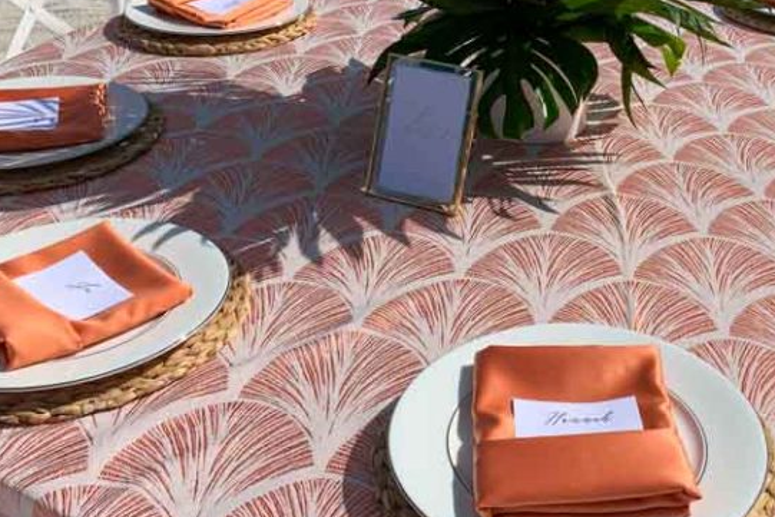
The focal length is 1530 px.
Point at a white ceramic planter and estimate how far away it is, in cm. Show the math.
Pixel: (542, 133)
Edges: (490, 115), (578, 128)
Apparent size = sqrt((578 - 490)**2 + (128 - 115)**2) = 89 px
Real size ~ 9.9 cm
Distance from the camera = focal length * real size / apparent size = 1530 * 9.9 / 89 = 170.2 cm
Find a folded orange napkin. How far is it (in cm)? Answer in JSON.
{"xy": [56, 297], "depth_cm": 136.6}
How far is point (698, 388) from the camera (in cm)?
126.2
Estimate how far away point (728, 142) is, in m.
1.736
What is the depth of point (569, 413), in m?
1.225
